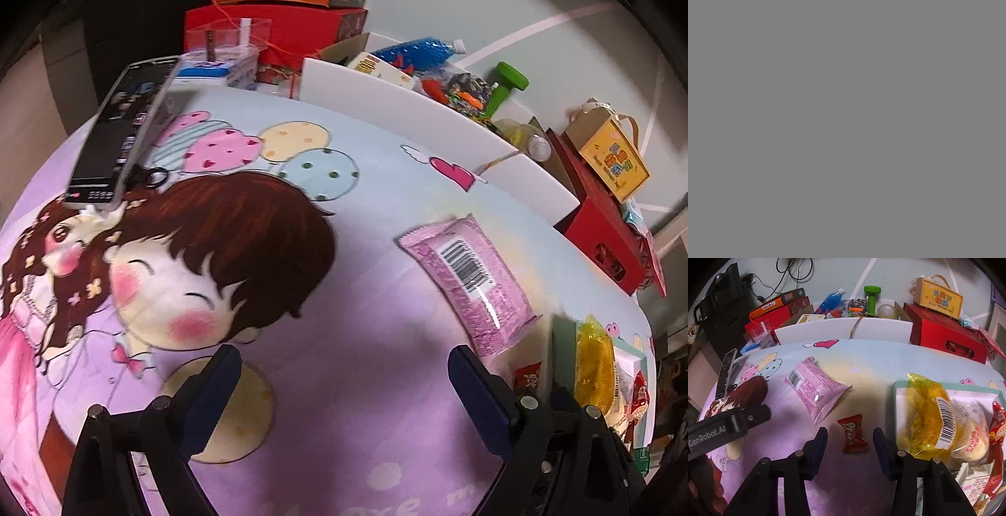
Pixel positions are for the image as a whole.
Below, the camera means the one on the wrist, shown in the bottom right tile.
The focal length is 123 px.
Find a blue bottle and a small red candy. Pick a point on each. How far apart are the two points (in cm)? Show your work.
Blue bottle: pixel (831, 301), depth ≈ 39.2 cm
Small red candy: pixel (852, 434), depth ≈ 12.7 cm
Gap across the image ≈ 45.1 cm
Depth gap = 39.2 - 12.7 = 26.5 cm
Total distance = √(gap across the image² + depth gap²) = √(45.1² + 26.5²) = 52.3 cm
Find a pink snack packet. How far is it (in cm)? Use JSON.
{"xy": [816, 388], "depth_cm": 14.3}
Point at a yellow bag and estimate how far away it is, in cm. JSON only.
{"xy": [926, 414], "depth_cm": 10.2}
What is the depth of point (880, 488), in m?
0.101
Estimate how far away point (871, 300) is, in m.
0.387
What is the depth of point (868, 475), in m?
0.111
